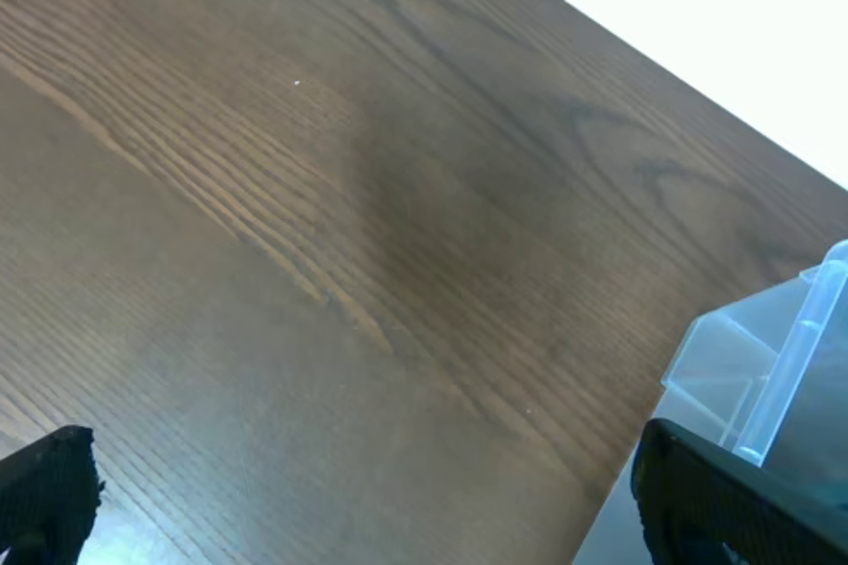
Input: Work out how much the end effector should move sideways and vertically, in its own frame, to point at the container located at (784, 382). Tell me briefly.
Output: The gripper should go 219 millimetres right and 110 millimetres down.
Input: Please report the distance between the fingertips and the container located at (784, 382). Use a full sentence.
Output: The separation between the fingertips and the container measures 290 millimetres.
